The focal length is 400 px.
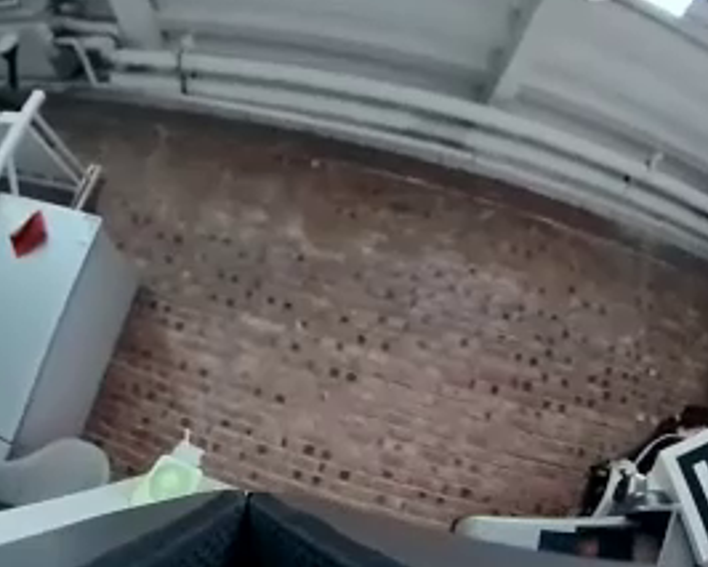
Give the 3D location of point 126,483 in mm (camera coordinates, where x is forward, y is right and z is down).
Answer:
(943, -624, 583)

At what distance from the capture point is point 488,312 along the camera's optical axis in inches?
78.57

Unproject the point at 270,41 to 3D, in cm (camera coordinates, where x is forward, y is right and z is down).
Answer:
(203.9, -40.8, -136.7)

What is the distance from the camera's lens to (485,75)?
2045 millimetres

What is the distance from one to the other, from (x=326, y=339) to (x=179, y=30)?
76.96 inches

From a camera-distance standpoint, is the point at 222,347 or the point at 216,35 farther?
the point at 216,35

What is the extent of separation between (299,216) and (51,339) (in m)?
1.289

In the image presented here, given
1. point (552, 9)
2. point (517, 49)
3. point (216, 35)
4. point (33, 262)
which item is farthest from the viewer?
point (216, 35)

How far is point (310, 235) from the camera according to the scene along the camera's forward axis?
1.980m

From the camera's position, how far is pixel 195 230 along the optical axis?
74.76 inches

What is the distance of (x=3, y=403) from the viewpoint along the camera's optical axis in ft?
3.136

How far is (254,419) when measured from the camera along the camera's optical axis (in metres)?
1.663

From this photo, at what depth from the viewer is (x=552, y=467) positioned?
71.30 inches

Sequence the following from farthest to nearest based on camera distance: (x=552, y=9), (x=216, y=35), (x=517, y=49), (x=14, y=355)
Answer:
1. (x=216, y=35)
2. (x=517, y=49)
3. (x=552, y=9)
4. (x=14, y=355)

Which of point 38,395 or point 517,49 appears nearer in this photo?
point 38,395

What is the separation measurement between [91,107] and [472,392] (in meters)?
2.714

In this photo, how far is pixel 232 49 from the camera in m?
2.106

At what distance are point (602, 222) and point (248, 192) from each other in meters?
2.018

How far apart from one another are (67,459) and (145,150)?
1.732 meters

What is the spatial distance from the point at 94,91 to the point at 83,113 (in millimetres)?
155

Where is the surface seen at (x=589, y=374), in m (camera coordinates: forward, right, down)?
(1.986, 1.206, 0.439)

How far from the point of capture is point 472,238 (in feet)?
6.932
